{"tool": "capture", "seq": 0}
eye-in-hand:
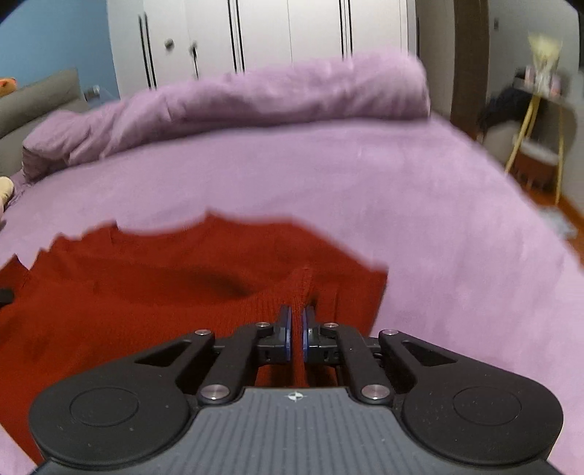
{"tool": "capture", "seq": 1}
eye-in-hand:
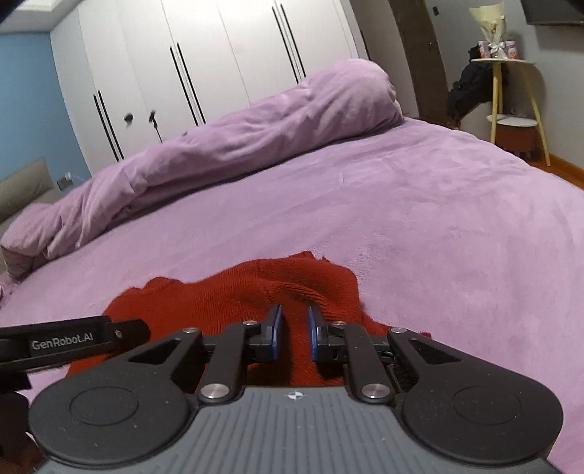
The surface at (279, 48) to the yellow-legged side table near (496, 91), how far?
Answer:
About 147.3cm.
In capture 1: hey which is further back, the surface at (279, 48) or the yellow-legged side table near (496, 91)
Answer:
The surface at (279, 48).
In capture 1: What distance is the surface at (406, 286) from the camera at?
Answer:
About 17.8cm.
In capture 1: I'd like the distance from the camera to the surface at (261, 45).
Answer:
About 150.5cm.
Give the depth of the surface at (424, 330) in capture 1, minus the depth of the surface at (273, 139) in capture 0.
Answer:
-42.6cm.
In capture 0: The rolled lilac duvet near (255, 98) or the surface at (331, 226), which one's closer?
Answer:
The surface at (331, 226).
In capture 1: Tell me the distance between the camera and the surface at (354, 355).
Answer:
About 7.6cm.
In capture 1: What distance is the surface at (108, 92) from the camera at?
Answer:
About 156.0cm.
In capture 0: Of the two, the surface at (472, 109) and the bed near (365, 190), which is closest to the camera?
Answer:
The bed near (365, 190).
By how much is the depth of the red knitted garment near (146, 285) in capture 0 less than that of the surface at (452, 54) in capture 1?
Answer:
154.5cm.
